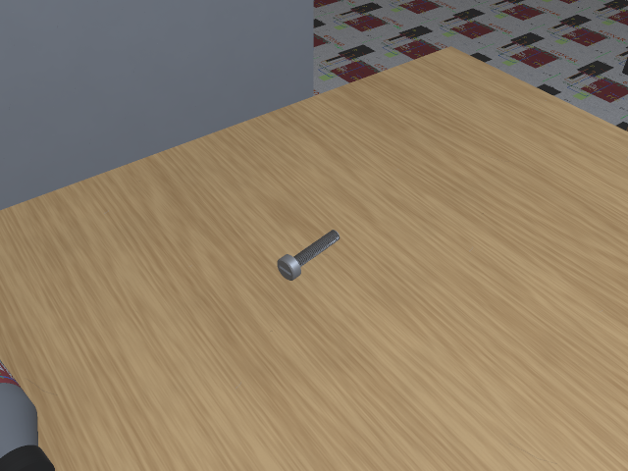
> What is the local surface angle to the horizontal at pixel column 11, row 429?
36 deg.
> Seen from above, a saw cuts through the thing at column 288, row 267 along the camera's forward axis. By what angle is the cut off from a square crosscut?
46 deg.
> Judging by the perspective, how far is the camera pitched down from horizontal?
42 deg.
